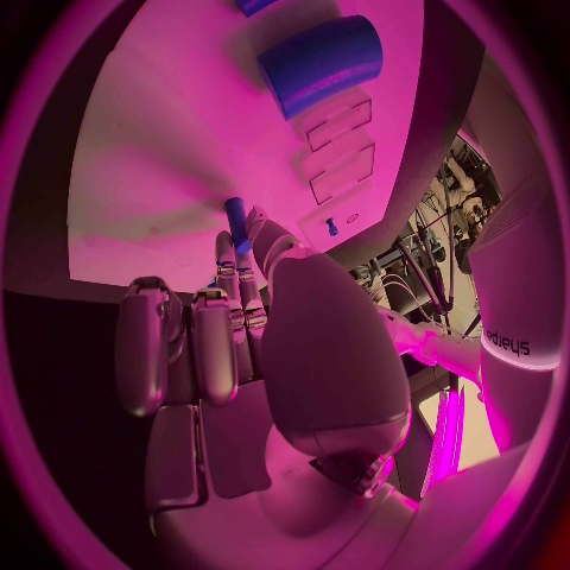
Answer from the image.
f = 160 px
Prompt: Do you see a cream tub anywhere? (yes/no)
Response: No.

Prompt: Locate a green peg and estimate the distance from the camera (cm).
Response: I don't see a green peg.

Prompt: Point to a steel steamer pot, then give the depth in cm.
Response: There isn't a steel steamer pot in this view.

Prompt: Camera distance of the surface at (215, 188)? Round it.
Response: 12 cm.

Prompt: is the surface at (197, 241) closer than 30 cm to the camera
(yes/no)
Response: Yes.

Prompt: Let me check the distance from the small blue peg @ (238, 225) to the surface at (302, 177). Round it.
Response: 8 cm.

